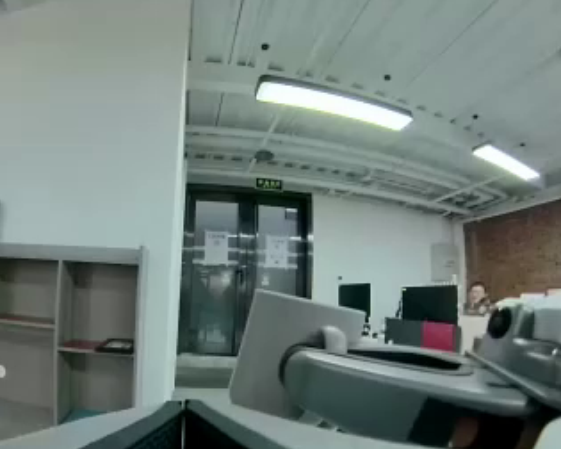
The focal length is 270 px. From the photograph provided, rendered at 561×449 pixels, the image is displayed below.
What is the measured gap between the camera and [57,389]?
50.7 cm

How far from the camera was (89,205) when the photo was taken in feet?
2.57

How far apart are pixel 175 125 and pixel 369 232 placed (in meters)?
3.84

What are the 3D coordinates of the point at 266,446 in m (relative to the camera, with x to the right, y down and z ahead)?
(0.000, 0.063, 0.063)

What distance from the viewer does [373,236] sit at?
4.35 meters

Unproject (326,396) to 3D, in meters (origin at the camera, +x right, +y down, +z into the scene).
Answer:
(0.022, 0.067, 0.097)

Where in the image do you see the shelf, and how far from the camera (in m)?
(24, 323), 0.508 m

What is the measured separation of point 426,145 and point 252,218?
2356mm

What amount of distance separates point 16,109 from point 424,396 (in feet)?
4.67

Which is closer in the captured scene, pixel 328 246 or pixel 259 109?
pixel 259 109

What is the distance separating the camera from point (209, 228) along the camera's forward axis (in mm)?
3585

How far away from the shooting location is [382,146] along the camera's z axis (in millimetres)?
3276

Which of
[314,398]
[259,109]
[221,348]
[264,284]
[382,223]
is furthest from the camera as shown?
[382,223]

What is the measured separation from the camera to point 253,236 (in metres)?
3.77

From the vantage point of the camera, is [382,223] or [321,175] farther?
[382,223]

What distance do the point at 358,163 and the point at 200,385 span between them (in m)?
3.03

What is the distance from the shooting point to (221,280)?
11.351ft

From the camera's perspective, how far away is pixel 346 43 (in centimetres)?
191.2
